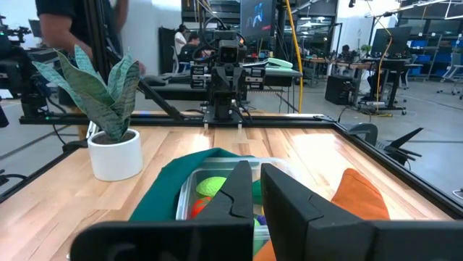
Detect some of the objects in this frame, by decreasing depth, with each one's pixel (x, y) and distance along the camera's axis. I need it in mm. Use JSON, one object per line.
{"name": "blue storage bin", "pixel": [422, 57], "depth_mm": 4782}
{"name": "blue storage bin", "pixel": [414, 43], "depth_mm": 4770}
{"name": "blue storage bin", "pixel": [439, 57], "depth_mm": 4657}
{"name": "black computer monitor", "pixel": [400, 36], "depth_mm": 3752}
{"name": "black computer monitor", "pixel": [257, 17], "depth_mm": 1090}
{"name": "potted snake plant", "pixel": [116, 151], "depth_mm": 431}
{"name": "clear plastic container", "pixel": [211, 167], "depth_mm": 386}
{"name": "orange cloth", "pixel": [355, 193], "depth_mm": 383}
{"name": "lime green ball", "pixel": [210, 186], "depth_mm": 339}
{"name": "red ball", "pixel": [202, 203], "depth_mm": 312}
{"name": "dark green cloth", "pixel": [160, 203], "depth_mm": 295}

